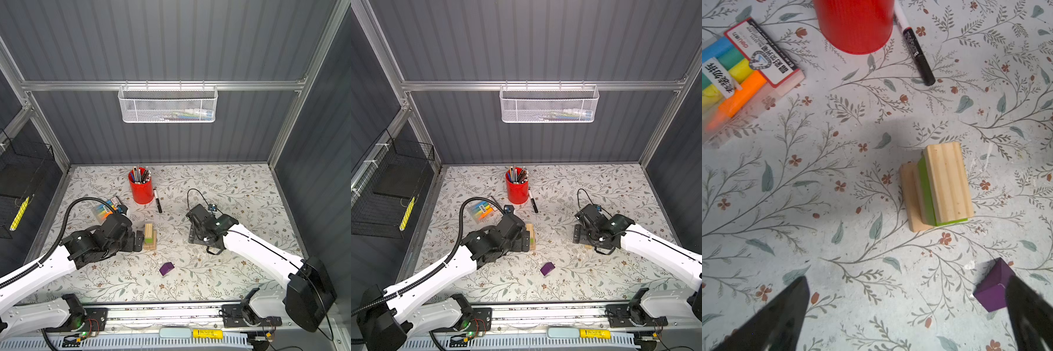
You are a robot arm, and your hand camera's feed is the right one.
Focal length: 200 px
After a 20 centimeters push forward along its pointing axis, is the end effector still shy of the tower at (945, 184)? No
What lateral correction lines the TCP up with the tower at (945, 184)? 3 centimeters to the right
